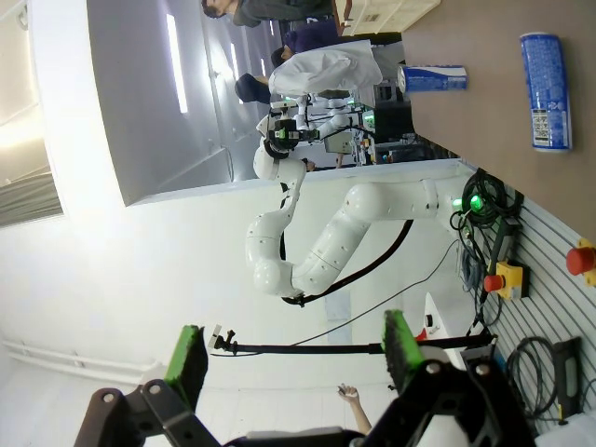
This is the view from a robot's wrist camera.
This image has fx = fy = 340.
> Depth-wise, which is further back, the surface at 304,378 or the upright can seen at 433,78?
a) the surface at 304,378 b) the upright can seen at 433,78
a)
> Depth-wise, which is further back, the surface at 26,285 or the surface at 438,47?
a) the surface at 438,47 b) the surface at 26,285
b)
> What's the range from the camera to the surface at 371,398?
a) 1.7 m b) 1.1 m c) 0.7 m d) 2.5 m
d)
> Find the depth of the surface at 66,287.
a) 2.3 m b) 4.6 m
a)
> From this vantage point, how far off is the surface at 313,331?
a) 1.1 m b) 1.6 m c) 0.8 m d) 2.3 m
d)
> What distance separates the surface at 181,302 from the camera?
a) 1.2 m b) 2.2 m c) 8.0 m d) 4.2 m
b)
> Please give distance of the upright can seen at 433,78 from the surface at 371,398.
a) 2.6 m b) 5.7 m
a)
